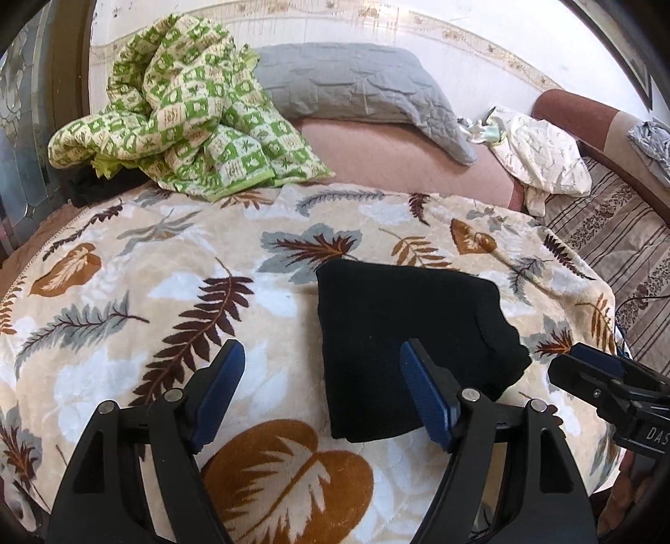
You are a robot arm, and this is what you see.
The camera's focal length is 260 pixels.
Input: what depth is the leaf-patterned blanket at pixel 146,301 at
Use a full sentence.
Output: The estimated depth of the leaf-patterned blanket at pixel 146,301 from the camera is 0.210 metres.
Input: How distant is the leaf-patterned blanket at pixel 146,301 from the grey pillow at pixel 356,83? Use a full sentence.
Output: Measured point to point, the grey pillow at pixel 356,83 and the leaf-patterned blanket at pixel 146,301 are 0.554 metres apart.
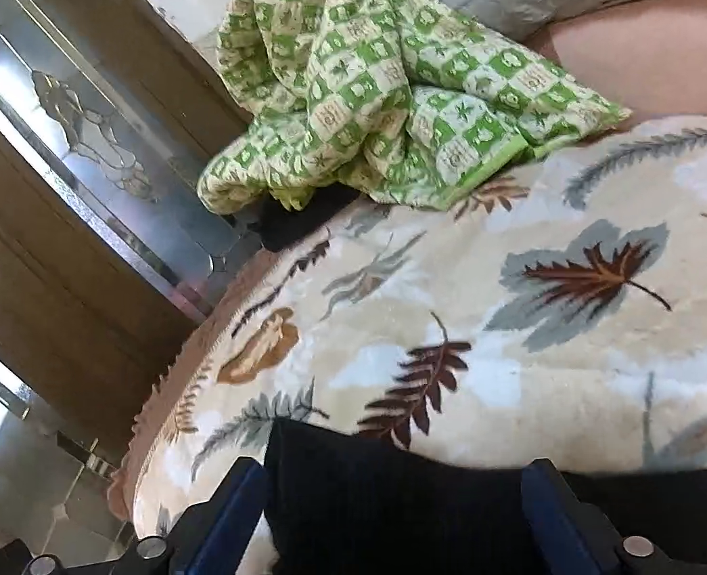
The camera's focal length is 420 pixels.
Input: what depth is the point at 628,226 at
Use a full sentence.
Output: The estimated depth of the point at 628,226 from the camera is 0.293 metres.
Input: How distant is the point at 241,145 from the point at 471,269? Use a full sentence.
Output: Measured point to point, the point at 471,269 and the point at 241,145 are 0.451 metres apart.
